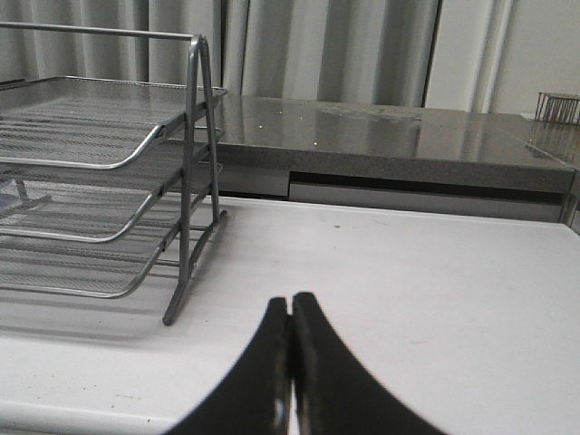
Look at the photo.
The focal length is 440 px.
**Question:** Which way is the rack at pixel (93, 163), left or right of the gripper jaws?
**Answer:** left

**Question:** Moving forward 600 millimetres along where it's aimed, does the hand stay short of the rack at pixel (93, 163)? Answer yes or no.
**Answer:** no

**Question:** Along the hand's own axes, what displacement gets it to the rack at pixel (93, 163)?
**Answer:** left 163 millimetres, down 25 millimetres, forward 265 millimetres

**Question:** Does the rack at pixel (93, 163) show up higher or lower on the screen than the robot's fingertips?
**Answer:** higher

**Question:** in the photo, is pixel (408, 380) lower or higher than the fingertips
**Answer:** lower

